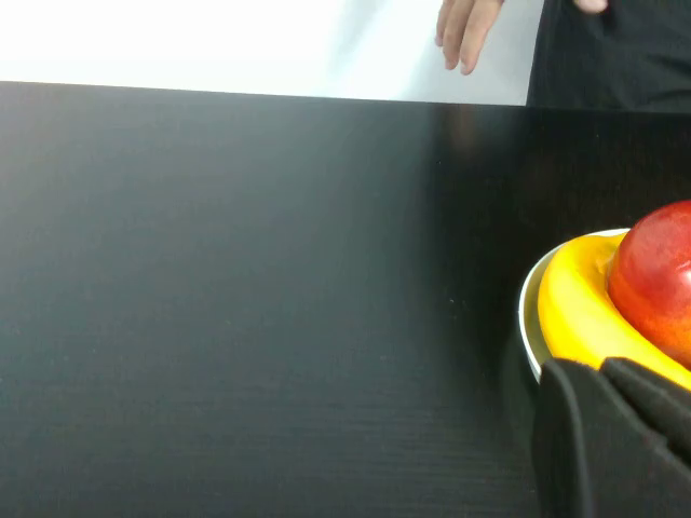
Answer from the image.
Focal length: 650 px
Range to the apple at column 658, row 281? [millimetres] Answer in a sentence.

It's about 301 millimeters away.

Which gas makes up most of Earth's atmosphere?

Nitrogen makes up most of Earth's atmosphere, at about 78 percent.

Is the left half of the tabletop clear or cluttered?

clear

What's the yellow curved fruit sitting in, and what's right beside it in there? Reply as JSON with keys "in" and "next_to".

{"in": "bowl", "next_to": "round red fruit"}

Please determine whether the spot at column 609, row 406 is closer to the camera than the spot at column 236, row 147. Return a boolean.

True

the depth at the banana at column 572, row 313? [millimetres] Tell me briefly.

Estimated at 313 millimeters.

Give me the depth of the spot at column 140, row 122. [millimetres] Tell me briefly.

495 millimeters, roughly.

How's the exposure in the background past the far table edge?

very bright, nearly blown out

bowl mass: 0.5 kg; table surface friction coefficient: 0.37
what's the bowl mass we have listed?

The bowl's mass is listed as 0.5 kg.

